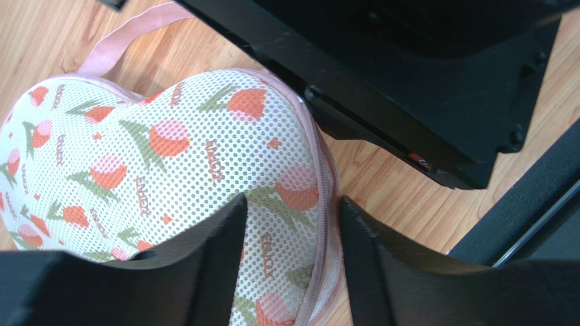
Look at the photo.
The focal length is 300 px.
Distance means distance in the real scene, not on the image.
range the spot at (x=136, y=80) to the spot at (x=268, y=240) - 20.6 centimeters
range the spot at (x=227, y=105) to the spot at (x=10, y=213) - 21.0 centimeters
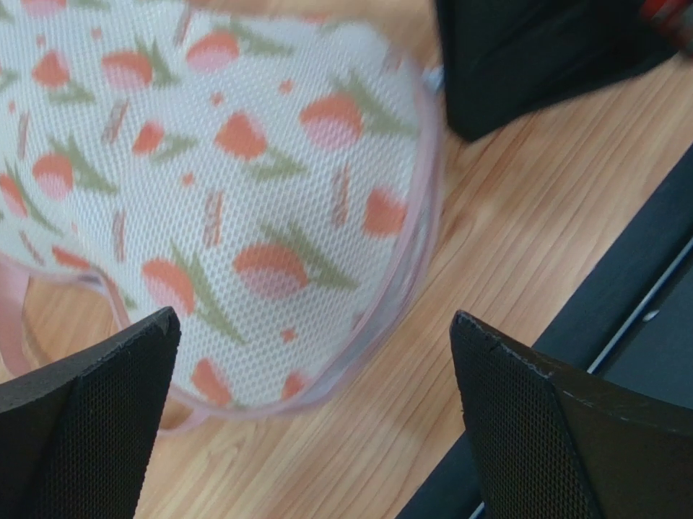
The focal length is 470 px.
range the spot at (x=282, y=90) to the spot at (x=581, y=261) - 14.8 centimeters
range the spot at (x=291, y=447) to the spot at (x=359, y=244) - 11.9 centimeters
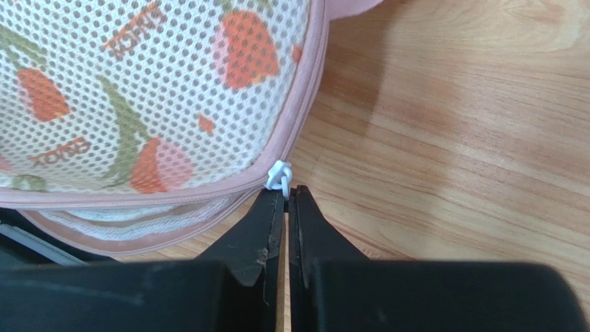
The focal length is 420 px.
range the spot at (x=345, y=23) to the spot at (x=181, y=151) - 8.0 centimeters
range the spot at (x=118, y=133) to the spot at (x=89, y=256) - 12.2 centimeters
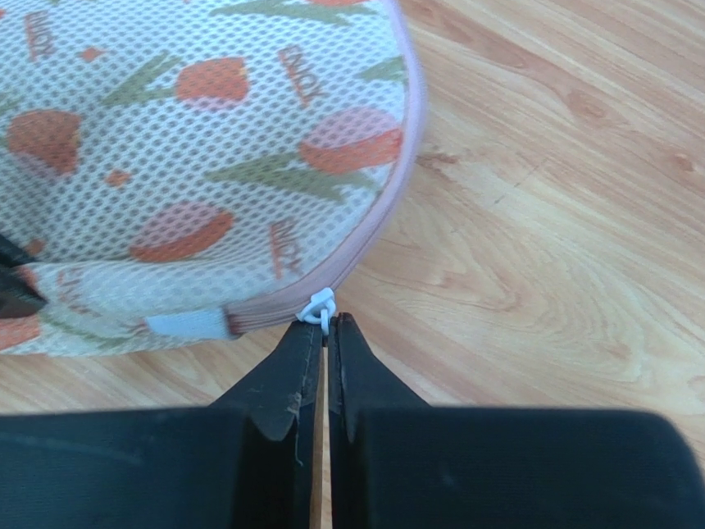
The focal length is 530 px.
range the spot at (x=598, y=207) to the spot at (x=261, y=95) - 15.7 centimeters
range the spot at (x=228, y=399) to the spot at (x=626, y=207) - 20.8 centimeters
